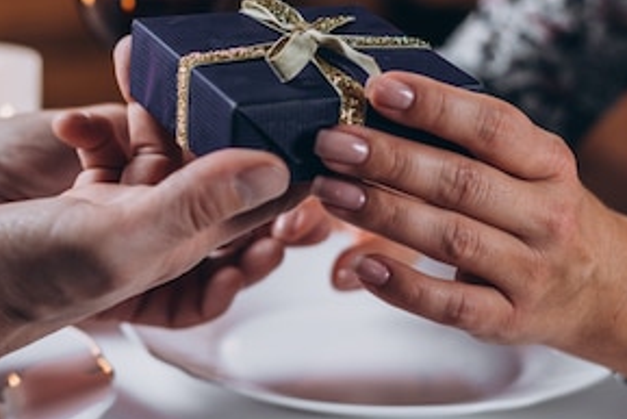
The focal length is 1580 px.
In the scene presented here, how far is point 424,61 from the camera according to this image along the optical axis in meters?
0.79

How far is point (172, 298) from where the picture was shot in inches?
36.1

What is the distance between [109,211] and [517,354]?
35cm

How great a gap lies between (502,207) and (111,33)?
1.47ft

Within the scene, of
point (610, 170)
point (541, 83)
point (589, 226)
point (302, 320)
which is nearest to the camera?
point (589, 226)

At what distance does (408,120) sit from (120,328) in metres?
0.29

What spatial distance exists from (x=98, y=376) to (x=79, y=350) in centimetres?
4

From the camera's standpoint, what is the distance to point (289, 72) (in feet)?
2.45

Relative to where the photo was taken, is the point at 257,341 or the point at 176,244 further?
the point at 257,341

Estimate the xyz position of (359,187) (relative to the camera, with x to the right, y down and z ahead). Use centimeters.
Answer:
(2, -1, 75)

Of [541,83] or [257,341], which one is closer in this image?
[257,341]

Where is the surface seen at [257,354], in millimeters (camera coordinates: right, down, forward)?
(-33, 83, 909)

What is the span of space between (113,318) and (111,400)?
131 millimetres

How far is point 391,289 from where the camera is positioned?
2.54ft

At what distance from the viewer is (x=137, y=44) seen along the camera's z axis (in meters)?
0.83

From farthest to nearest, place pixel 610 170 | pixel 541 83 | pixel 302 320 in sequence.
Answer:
pixel 610 170 > pixel 541 83 > pixel 302 320

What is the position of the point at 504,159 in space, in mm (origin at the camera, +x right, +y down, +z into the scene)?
(91, -24, 761)

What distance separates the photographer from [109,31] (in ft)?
3.69

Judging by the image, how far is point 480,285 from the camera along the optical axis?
800 mm

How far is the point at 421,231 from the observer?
76 centimetres

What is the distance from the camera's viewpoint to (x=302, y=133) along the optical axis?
28.7 inches

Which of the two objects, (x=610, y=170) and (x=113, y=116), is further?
(x=610, y=170)

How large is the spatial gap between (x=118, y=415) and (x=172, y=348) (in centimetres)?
8
